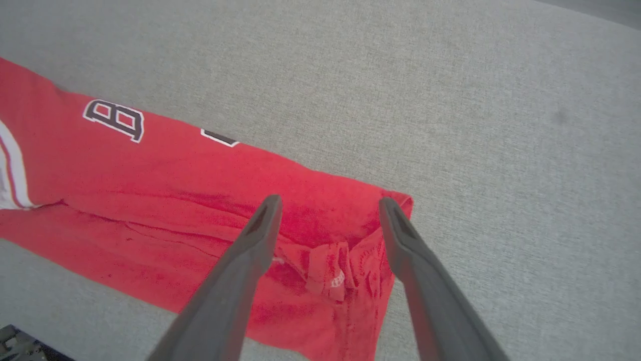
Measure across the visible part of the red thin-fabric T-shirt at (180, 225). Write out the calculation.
Physical size ≈ 13.8 cm
Edge pixels: (154, 304), (212, 134)
Size in the image = √((212 − 154)² + (304 − 134)²) = 180 px
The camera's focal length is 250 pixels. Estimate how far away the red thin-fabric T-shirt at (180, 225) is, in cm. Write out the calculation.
Distance = focal length × physical size / size in the image = 250 × 13.8 / 180 = 19.2 cm
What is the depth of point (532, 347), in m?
0.165
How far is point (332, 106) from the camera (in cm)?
22.2
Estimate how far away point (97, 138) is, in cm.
21.0
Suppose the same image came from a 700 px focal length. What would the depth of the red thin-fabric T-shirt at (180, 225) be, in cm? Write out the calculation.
Distance = focal length × physical size / size in the image = 700 × 13.8 / 180 = 53.7 cm
